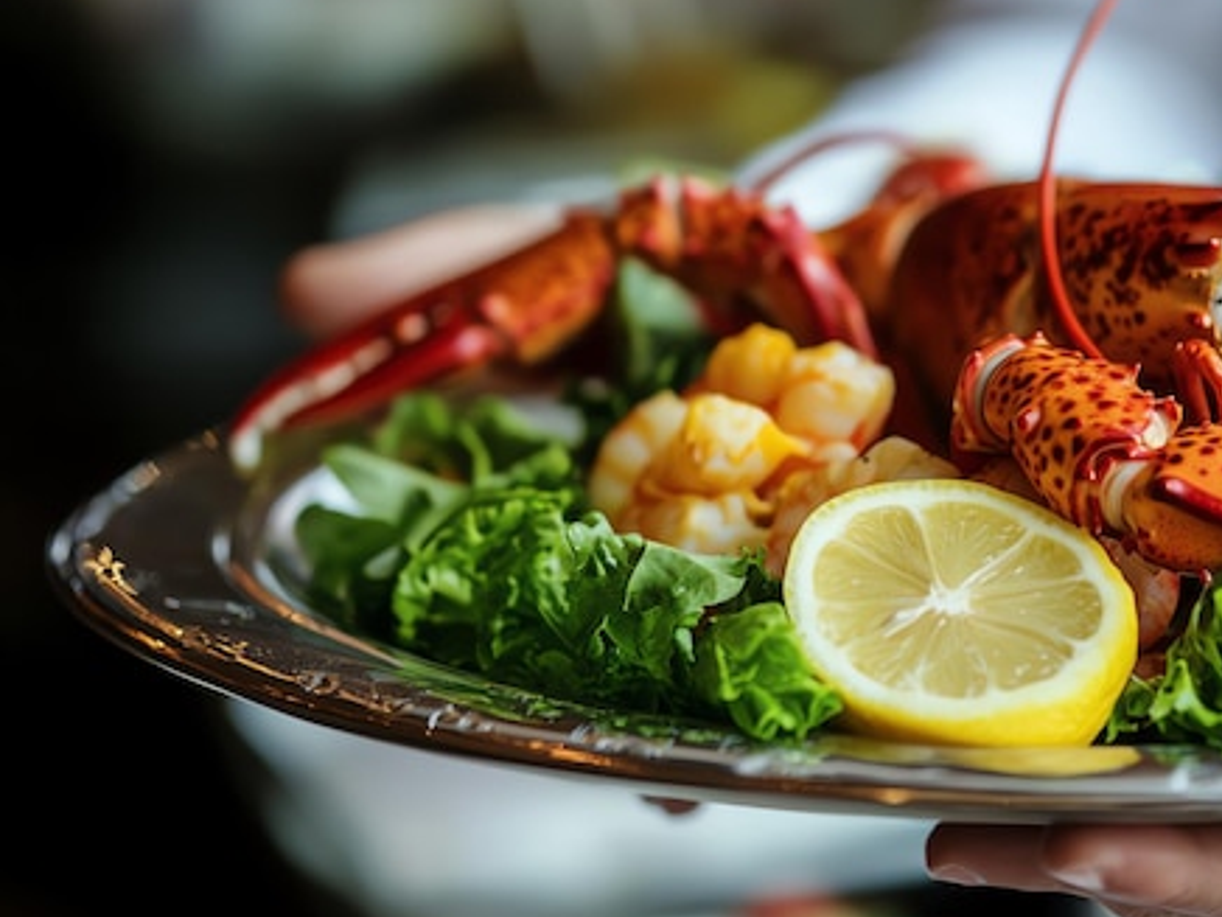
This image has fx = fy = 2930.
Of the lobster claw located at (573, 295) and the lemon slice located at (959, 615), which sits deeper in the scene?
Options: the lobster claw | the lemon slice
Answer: the lobster claw
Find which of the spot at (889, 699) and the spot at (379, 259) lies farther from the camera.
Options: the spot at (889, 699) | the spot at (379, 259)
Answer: the spot at (379, 259)
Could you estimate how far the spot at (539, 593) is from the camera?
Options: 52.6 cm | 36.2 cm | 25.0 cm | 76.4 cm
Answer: 52.6 cm
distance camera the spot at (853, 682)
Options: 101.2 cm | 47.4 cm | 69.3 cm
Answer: 47.4 cm
